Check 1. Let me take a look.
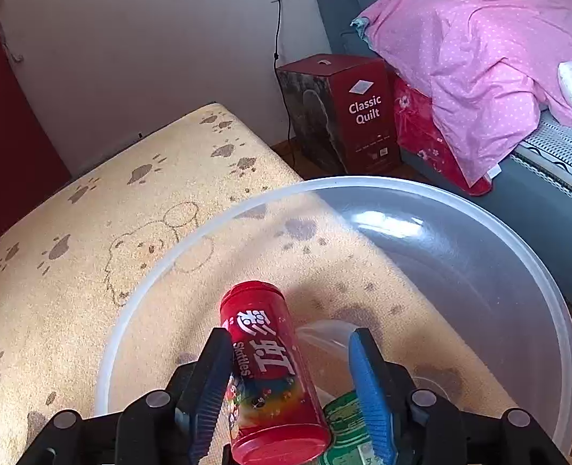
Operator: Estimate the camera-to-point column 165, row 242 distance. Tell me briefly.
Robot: Roughly 26.6 cm from the viewpoint.
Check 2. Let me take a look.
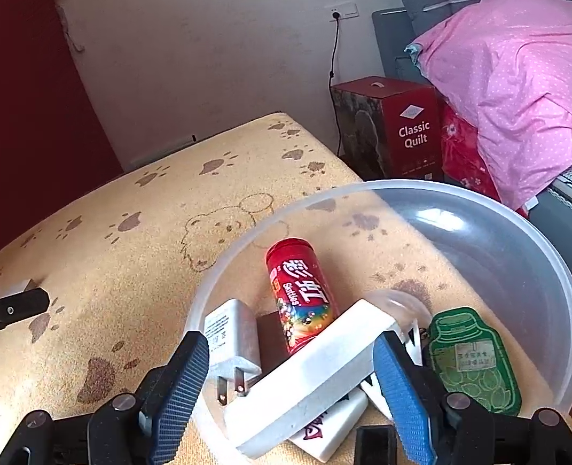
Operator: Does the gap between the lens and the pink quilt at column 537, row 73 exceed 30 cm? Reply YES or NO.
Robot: YES.
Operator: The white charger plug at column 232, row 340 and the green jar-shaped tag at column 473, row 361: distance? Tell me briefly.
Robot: I get 11.8 cm.
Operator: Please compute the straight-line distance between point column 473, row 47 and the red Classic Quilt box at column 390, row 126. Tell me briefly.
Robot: About 47.6 cm, straight-line.
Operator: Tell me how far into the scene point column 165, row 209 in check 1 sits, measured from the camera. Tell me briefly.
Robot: It's about 30.5 cm away.
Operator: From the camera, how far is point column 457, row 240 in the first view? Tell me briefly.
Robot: Estimated at 15.9 cm.
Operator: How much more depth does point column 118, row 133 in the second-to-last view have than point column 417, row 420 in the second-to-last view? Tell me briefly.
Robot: The gap is 142.6 cm.
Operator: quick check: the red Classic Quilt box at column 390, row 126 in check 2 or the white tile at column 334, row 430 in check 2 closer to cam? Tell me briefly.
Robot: The white tile is in front.
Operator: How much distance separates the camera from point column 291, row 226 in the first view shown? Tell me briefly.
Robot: Point column 291, row 226 in the first view shown sits about 23.3 cm away.
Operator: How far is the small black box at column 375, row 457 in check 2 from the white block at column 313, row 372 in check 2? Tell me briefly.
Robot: Just about 4.7 cm.
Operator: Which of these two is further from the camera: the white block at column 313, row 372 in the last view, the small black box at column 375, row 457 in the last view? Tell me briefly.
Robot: The white block is farther.
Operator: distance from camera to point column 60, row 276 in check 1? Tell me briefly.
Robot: 28.1 cm.
